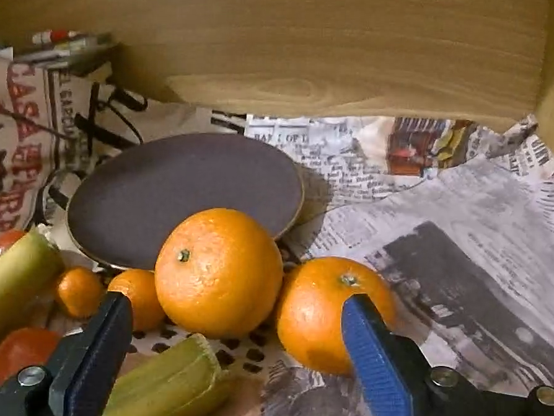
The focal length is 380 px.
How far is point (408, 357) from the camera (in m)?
0.08
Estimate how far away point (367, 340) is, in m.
0.09
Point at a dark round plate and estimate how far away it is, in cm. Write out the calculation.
Location: (123, 211)
Edges: (68, 226), (296, 168)
Span in pixels = sqrt((296 - 68)^2 + (226 - 168)^2) = 235 px
Real span: about 19.3 cm
Depth = focal length * real span / span in pixels = 380 * 19.3 / 235 = 31.2 cm
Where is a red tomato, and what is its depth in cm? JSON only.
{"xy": [23, 348], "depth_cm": 15.2}
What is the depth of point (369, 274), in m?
0.19
